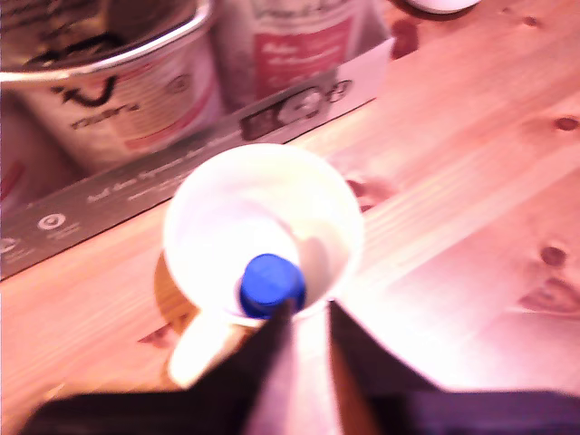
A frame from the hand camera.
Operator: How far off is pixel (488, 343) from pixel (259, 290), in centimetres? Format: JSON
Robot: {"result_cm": 13.6}
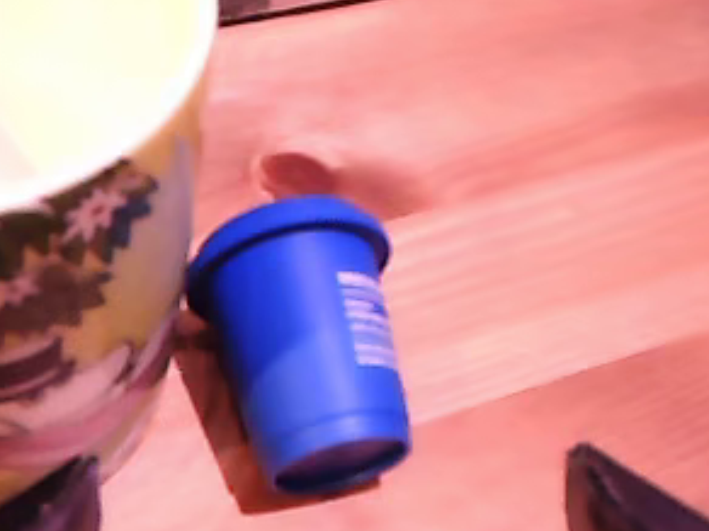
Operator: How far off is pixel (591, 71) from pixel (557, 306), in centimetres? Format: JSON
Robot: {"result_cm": 7.8}
